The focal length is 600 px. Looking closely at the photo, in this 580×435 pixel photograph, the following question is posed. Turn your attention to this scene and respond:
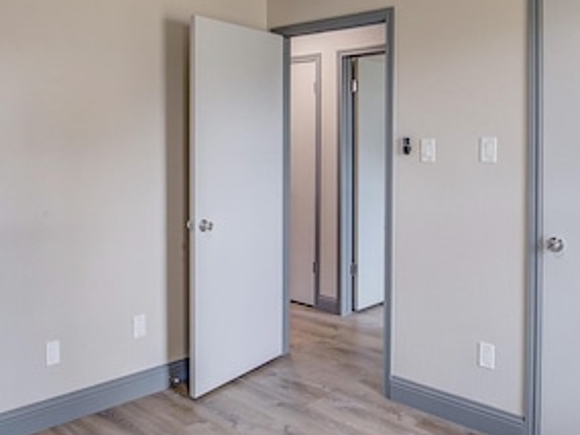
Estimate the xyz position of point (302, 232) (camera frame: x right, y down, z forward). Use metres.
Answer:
(0.09, 0.11, 5.12)

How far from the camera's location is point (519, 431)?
117 inches

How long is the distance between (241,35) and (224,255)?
127 centimetres

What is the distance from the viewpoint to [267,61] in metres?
3.62

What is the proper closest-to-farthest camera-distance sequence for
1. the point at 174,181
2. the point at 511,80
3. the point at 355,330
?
the point at 511,80 < the point at 174,181 < the point at 355,330

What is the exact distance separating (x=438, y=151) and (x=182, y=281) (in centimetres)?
162

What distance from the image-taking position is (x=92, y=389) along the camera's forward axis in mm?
3167

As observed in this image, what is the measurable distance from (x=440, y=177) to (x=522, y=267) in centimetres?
56

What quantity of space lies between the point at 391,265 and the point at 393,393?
2.26 feet

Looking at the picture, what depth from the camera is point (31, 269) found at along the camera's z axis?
2850 millimetres

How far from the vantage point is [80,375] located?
311 centimetres

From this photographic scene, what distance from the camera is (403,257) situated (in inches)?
129

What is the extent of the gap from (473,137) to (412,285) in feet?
2.78

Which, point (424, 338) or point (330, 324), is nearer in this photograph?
point (424, 338)

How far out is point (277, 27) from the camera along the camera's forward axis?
12.3 feet

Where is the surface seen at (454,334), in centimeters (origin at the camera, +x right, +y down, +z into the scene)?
(81, 57, 315)

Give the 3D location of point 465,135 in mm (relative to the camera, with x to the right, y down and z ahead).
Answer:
(855, -415, 2979)

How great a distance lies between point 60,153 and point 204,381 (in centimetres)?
145

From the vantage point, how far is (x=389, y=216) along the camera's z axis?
10.8ft

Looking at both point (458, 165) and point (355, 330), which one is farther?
point (355, 330)

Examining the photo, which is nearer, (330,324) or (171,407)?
(171,407)

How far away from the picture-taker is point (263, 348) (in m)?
3.83

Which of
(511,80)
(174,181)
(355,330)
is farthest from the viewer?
(355,330)
